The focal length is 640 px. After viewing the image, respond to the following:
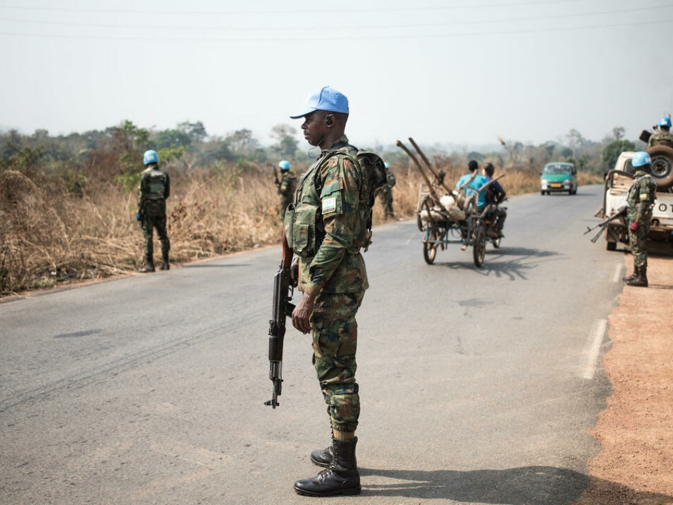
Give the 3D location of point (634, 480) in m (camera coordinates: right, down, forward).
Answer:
(1.65, 1.26, 3.58)

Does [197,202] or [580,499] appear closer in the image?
[580,499]

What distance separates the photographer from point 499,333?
690 cm

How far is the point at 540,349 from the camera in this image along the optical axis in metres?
6.27

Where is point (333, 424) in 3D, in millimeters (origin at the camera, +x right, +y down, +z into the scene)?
(-18, 924, 3469)

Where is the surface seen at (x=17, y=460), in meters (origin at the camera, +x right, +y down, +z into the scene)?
(-1.87, 1.22, 3.77)

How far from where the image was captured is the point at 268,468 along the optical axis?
12.2ft

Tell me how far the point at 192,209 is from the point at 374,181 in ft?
36.6

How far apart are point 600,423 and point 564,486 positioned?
1.09 meters

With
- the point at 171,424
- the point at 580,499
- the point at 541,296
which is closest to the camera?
the point at 580,499

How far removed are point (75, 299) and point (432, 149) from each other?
32587 millimetres

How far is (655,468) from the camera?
12.2 feet

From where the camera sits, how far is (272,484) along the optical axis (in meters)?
3.52

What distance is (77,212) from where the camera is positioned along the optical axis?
39.4ft

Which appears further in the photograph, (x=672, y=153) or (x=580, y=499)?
(x=672, y=153)

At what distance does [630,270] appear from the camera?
10950 mm

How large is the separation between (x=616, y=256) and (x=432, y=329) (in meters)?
7.23

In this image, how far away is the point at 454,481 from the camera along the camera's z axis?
3.57 m

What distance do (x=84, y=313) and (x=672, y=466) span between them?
20.9ft

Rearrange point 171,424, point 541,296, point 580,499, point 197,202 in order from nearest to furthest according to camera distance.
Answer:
point 580,499
point 171,424
point 541,296
point 197,202

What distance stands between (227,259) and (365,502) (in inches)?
377

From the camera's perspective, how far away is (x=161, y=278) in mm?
10336

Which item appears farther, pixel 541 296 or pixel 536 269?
pixel 536 269
